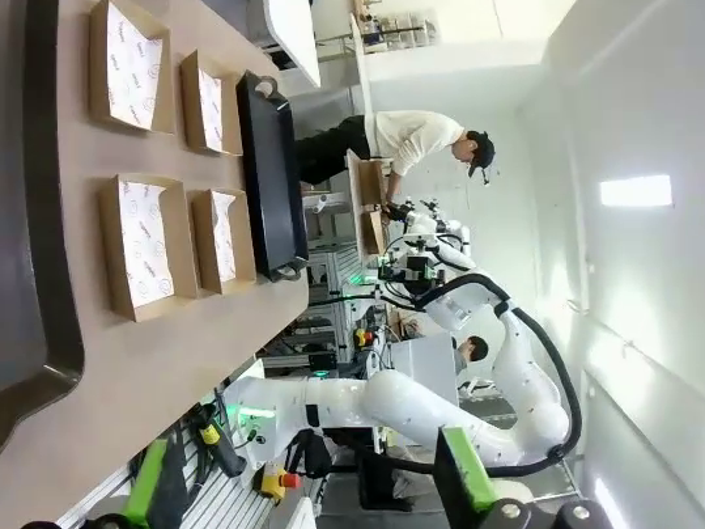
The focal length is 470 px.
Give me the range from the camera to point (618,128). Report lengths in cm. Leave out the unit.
307.5

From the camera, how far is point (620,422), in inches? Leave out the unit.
122.8

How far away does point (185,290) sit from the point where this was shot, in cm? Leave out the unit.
54.1

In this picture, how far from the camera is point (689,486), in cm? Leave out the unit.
210.5

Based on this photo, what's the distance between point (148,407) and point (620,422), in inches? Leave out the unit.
144.3

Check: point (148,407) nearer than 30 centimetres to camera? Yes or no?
No.

